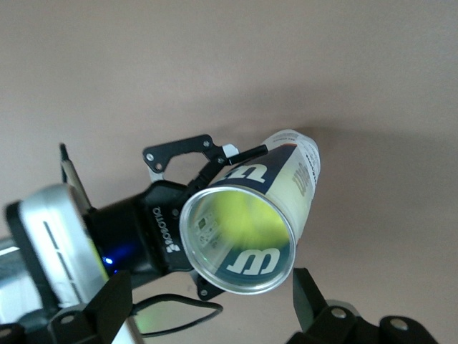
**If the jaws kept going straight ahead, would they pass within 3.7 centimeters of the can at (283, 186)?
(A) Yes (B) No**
(B) No

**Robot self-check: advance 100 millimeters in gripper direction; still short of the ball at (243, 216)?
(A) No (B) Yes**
(A) No

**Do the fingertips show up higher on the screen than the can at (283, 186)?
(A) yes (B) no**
(B) no

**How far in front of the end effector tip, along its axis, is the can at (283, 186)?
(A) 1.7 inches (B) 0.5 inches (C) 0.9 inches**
(A) 1.7 inches

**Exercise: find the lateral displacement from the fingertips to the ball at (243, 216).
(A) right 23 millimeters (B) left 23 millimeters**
(A) right 23 millimeters

